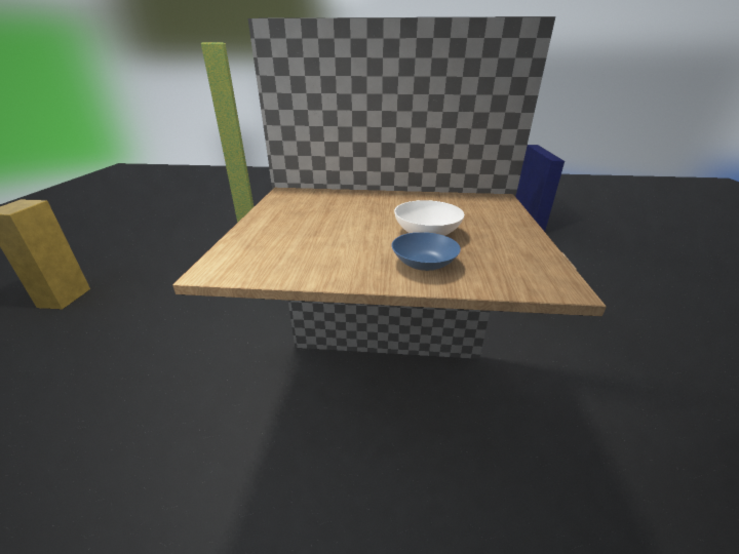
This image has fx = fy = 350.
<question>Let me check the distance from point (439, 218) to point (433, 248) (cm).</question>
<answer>21.0cm</answer>
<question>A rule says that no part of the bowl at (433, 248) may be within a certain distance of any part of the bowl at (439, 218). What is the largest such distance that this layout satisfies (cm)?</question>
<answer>0.9cm</answer>
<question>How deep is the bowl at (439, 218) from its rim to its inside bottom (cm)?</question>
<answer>6.3cm</answer>
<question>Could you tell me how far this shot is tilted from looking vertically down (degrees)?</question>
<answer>59°</answer>
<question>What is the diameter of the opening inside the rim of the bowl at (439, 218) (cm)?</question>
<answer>20.3cm</answer>
